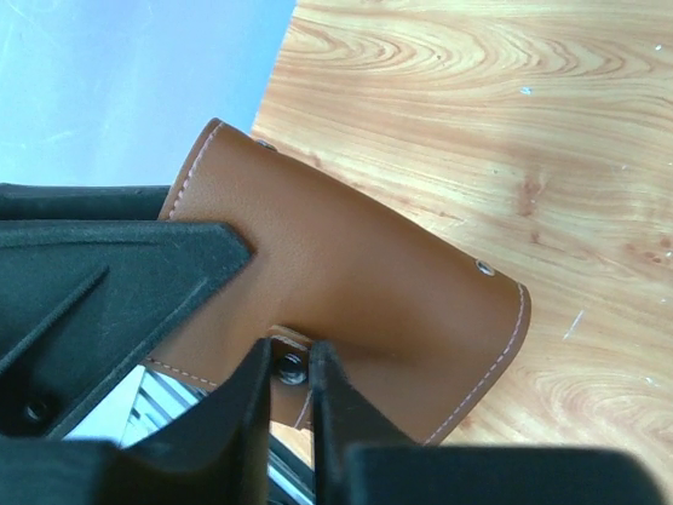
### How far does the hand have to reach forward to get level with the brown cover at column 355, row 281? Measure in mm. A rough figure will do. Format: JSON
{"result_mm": 10}

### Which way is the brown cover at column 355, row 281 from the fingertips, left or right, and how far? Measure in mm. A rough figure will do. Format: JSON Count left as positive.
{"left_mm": -16}

